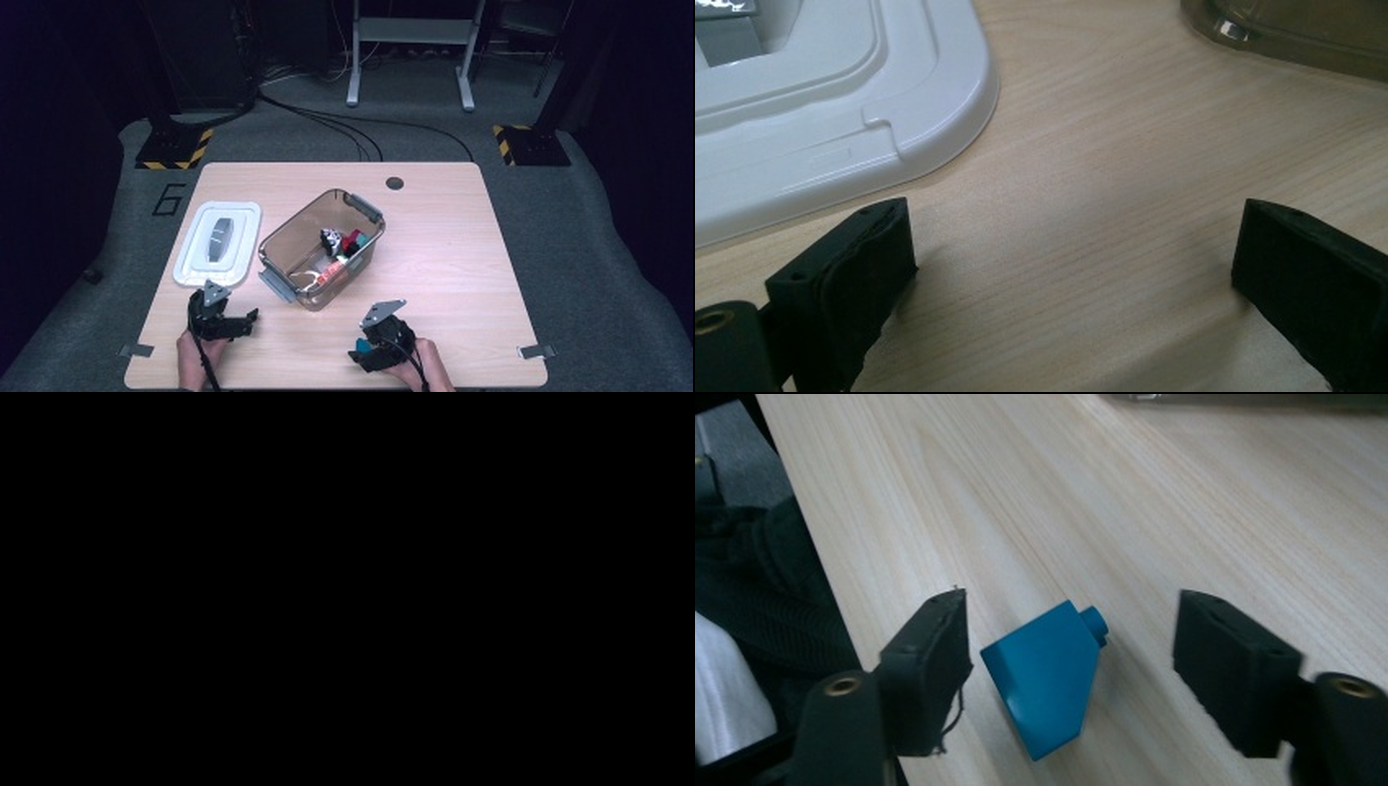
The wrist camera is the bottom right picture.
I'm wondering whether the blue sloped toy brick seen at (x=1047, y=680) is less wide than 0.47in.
no

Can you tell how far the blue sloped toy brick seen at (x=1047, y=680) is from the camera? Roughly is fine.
Maybe 9cm.

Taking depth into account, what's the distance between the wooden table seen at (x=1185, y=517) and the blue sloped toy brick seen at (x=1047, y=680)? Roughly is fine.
I get 9cm.

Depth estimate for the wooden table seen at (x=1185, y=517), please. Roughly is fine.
14cm.

